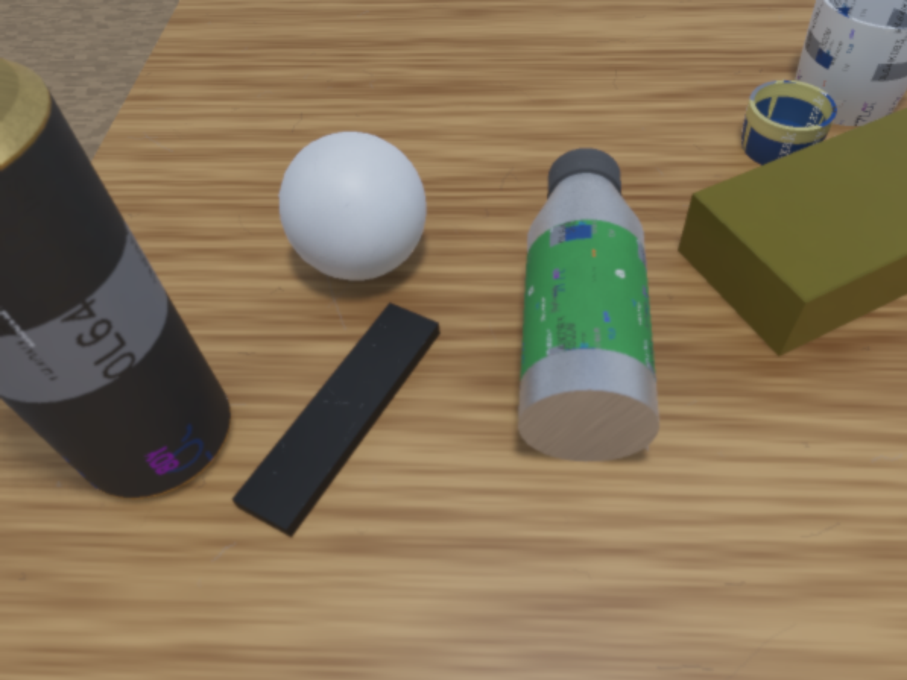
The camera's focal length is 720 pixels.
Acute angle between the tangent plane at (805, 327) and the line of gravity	0°
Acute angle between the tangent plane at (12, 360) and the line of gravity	0°
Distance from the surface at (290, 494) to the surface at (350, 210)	4.0 in
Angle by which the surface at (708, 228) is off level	90°
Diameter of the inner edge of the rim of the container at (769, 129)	1.3 in
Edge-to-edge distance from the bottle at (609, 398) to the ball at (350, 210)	1.6 in
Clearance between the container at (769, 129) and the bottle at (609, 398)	3.0 in
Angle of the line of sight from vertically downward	38°
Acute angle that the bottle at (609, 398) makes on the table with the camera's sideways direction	85°
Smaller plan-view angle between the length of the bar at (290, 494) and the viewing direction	35°
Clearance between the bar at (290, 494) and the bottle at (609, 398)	1.4 in
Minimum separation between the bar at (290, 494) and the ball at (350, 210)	0.5 in
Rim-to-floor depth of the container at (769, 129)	0.7 in
